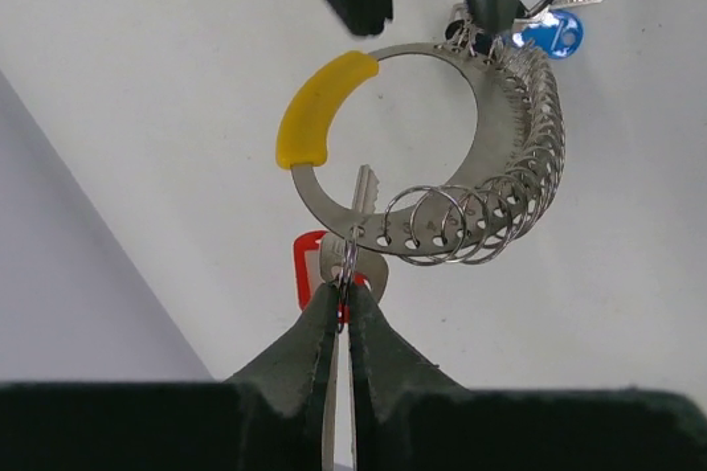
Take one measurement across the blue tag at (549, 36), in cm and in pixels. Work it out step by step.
True span ≈ 2.1 cm
Edges: (540, 21), (562, 57)
Span in the image = √((562 − 540)² + (57 − 21)²) = 42 px
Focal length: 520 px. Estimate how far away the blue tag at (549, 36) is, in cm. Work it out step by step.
Depth = focal length × true span / span in the image = 520 × 2.1 / 42 = 26.0 cm
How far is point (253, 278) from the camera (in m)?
0.54
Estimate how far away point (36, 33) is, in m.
0.48
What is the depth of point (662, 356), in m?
0.34
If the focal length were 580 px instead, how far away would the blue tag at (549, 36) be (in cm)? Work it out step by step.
Depth = focal length × true span / span in the image = 580 × 2.1 / 42 = 29.0 cm
